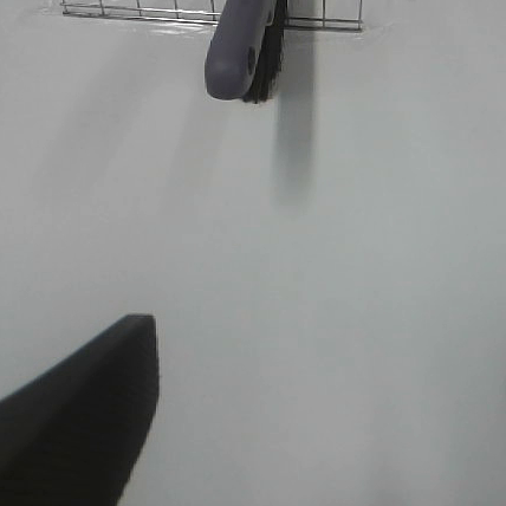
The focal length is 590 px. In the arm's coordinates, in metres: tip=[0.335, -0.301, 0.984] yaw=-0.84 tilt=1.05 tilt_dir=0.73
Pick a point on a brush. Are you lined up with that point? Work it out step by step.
Brush: pixel (247, 24)
Spot straight below the gripper: below the image
Gap right in the image ≈ -0.050 m
Gap up in the image ≈ 0.275 m
Image right, in the arm's axes = (cos(yaw), sin(yaw)) = (cos(-0.84), sin(-0.84)) = (0.667, -0.745)
Image up, in the arm's axes = (-sin(yaw), cos(yaw)) = (0.745, 0.667)
Move = gap right · image right + gap up · image up = -0.050 · (0.667, -0.745) + 0.275 · (0.745, 0.667) = (0.172, 0.221) m
New position = tip + move = (0.335, -0.301) + (0.172, 0.221) = (0.507, -0.080) m
Length of the move = √(0.172² + 0.221²) = 0.280 m
Lined up (within 0.02 m)? 0.280 ≥ 0.02, so no
